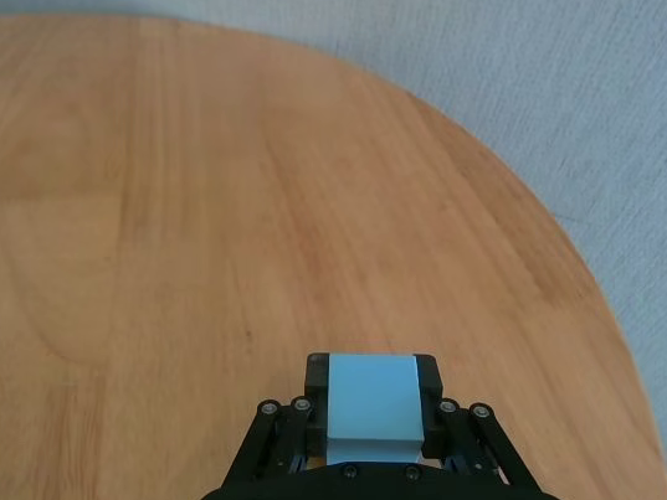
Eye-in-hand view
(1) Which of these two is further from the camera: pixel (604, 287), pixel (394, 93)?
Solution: Pixel (604, 287)
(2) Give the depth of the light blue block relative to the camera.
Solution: 14.7 cm
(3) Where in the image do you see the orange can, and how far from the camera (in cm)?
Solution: I don't see the orange can anywhere in the frame.
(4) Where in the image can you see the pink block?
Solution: I can't see the pink block here.
